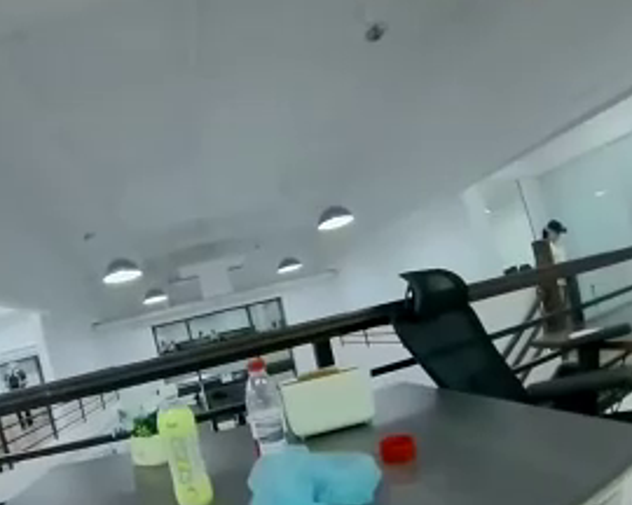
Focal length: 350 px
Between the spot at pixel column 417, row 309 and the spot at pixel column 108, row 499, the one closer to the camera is the spot at pixel column 108, row 499.
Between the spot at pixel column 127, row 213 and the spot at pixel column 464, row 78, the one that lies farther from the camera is the spot at pixel column 127, row 213.
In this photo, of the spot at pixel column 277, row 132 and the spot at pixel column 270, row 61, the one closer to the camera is the spot at pixel column 270, row 61.
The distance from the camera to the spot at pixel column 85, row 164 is 10.0 feet.
